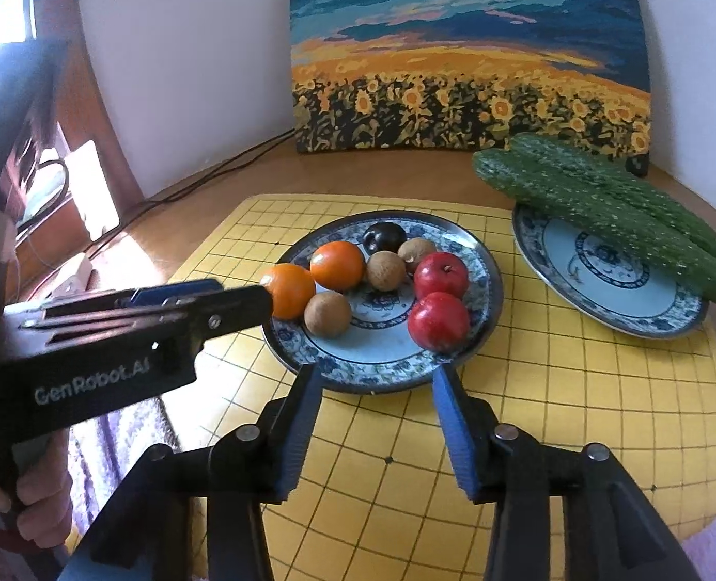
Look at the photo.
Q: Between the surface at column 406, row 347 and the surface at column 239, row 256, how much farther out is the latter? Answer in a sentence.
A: Relative to the surface at column 406, row 347, the surface at column 239, row 256 is further back by 0.094 m.
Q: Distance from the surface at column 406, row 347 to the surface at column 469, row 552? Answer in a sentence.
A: The distance from the surface at column 469, row 552 to the surface at column 406, row 347 is 0.112 m.
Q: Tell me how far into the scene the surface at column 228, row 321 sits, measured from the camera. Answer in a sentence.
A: The surface at column 228, row 321 has a depth from the camera of 0.117 m.
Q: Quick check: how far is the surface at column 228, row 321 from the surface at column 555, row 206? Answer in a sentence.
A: The segment joining the surface at column 228, row 321 and the surface at column 555, row 206 has a length of 0.211 m.
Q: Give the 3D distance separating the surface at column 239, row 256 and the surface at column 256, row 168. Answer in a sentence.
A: The real-world distance between the surface at column 239, row 256 and the surface at column 256, row 168 is approximately 0.217 m.
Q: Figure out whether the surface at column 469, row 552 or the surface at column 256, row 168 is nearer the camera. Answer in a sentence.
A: Of the surface at column 256, row 168 and the surface at column 469, row 552, nearest the camera position is the surface at column 469, row 552.
